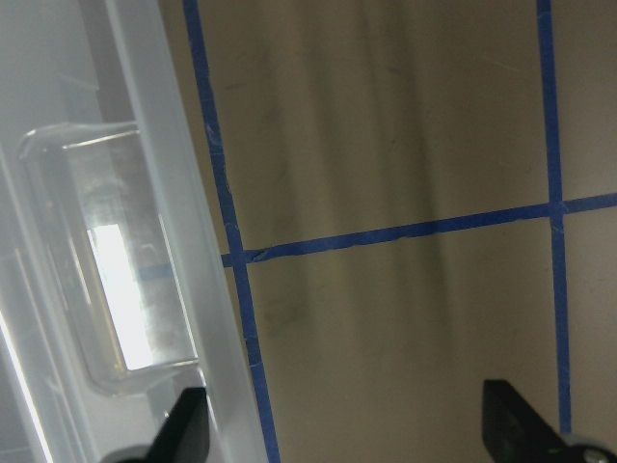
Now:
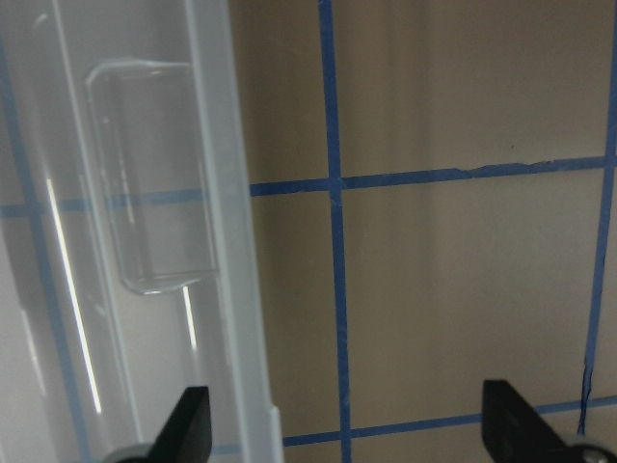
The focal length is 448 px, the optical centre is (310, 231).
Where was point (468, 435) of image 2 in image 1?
out of view
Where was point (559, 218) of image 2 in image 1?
out of view
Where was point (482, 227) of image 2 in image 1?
out of view
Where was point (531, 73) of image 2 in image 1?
out of view
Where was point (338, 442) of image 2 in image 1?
out of view
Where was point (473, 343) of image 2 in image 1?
out of view
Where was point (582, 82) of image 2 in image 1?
out of view
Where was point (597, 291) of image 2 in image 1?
out of view
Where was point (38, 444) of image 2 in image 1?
out of view
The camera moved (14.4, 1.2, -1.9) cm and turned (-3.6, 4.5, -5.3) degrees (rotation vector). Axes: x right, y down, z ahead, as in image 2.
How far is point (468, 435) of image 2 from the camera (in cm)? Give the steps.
In image 1: out of view, so can't triangulate
Depth by eye ≈ 42.9 cm
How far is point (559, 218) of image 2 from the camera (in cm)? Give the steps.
In image 1: out of view, so can't triangulate
Depth by eye ≈ 38.2 cm
